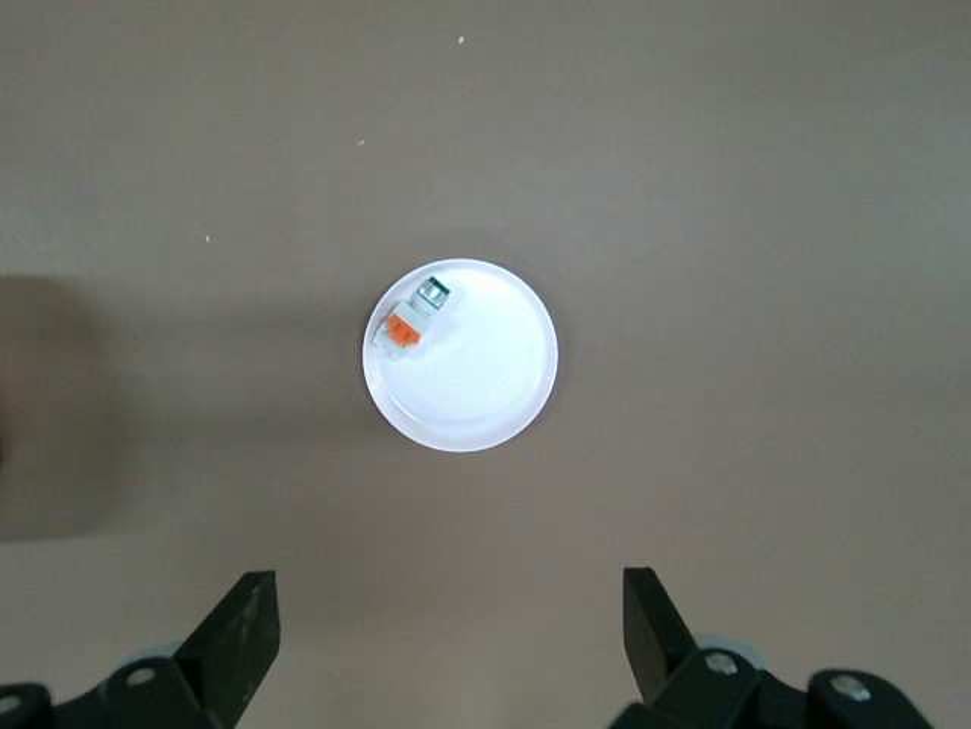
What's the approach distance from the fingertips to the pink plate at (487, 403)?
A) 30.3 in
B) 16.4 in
B

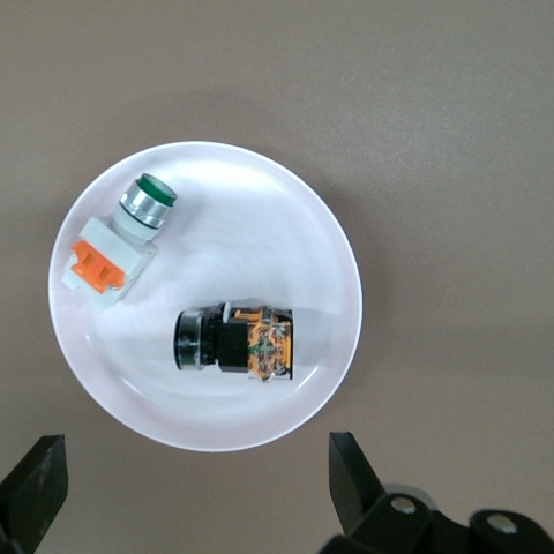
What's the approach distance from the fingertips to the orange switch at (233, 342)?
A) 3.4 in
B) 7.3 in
A

